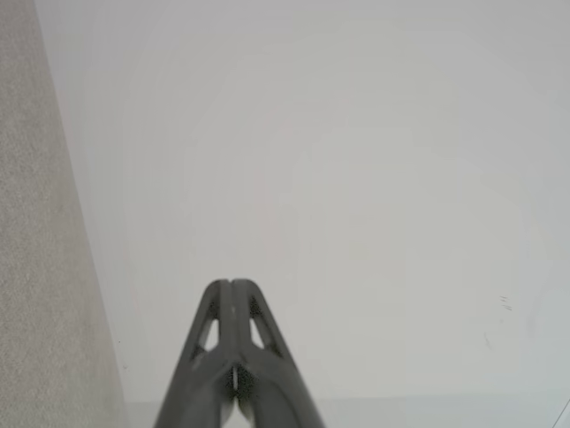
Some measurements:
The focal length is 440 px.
[request] How far is the point at (336, 322) from me, looking through this camera? A rough figure will do. Answer in a sentence.
[reply] The camera is 0.74 metres from the point at (336, 322).
[request] Tell me the distance between the camera and the point at (35, 331). A rough figure will do. Answer in a sentence.
[reply] That's 0.27 metres.
[request] What margin of depth does the point at (458, 319) have over the point at (26, 387)? A rough figure will do. Tell me briefly.
[reply] About 0.49 metres.
